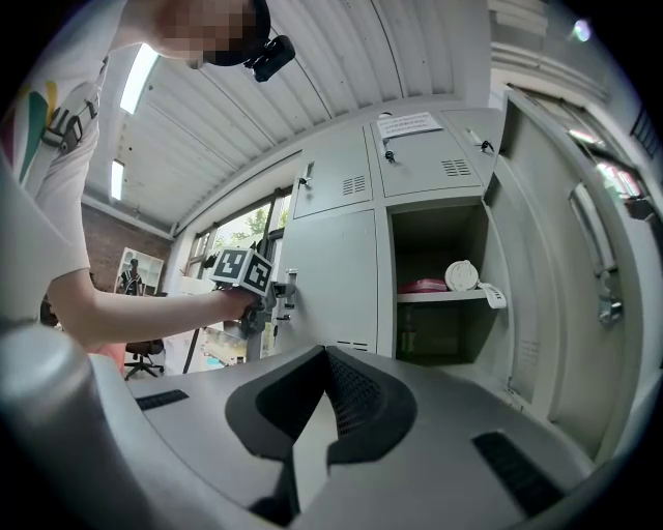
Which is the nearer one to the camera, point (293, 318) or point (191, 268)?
point (293, 318)

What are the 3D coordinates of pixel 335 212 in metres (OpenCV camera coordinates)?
(0.019, -0.160, 0.428)

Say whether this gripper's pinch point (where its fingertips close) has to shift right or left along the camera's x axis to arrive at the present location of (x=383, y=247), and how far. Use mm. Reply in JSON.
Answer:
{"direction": "right", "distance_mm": 131}

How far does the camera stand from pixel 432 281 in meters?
0.357

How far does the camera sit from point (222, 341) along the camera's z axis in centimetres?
170.3

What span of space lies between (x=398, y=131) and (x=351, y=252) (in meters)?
0.472

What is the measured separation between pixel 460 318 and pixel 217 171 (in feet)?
9.592

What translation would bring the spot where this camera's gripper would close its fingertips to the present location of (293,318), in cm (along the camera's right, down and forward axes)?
(-8.2, 7.3, 28.2)

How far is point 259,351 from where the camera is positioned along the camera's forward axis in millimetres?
1260

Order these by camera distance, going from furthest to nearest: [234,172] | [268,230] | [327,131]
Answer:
[234,172]
[268,230]
[327,131]

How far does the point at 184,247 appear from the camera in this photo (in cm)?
264.8

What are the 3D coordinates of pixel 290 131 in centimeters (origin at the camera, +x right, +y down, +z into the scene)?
(-41.2, -150.2, 136.2)

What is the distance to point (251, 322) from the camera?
27.7 cm

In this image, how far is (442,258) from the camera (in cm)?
57.6

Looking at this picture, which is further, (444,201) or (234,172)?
(234,172)

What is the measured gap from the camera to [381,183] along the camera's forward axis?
0.388 meters

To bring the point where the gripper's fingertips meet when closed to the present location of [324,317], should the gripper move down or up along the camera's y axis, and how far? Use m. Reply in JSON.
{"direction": "down", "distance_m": 0.058}

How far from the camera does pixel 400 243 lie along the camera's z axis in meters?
0.553

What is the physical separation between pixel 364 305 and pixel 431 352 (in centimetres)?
46.6

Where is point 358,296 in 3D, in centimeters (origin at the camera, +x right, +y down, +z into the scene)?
(6.6, 5.9, 33.3)

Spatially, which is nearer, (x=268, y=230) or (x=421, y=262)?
(x=421, y=262)

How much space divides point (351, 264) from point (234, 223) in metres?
2.539

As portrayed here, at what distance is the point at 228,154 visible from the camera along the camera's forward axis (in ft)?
5.039

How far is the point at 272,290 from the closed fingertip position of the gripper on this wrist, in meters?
0.219

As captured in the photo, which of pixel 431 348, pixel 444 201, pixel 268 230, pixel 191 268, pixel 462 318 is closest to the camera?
pixel 444 201

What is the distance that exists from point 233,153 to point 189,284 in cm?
164.5

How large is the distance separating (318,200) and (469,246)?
51.2cm
